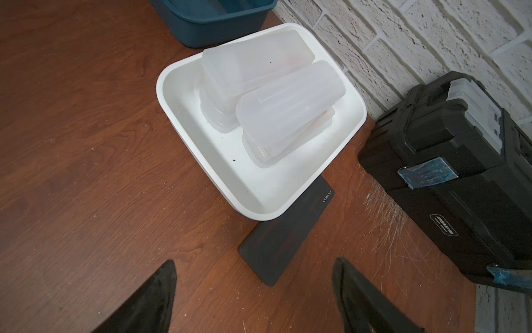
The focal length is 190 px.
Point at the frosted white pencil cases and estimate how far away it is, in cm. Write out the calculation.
Position in the image: (287, 101)
Endpoints: (279, 79), (302, 125)
Span in the image = sqrt((302 - 279)^2 + (125 - 79)^2) = 51 px
Physical span: about 7.7 cm
Depth = focal length * physical span / span in the image = 190 * 7.7 / 51 = 28.7 cm
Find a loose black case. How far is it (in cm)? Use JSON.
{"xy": [287, 237], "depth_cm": 29.0}
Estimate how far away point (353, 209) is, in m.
0.387
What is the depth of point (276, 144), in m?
0.278
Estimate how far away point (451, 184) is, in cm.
31.3
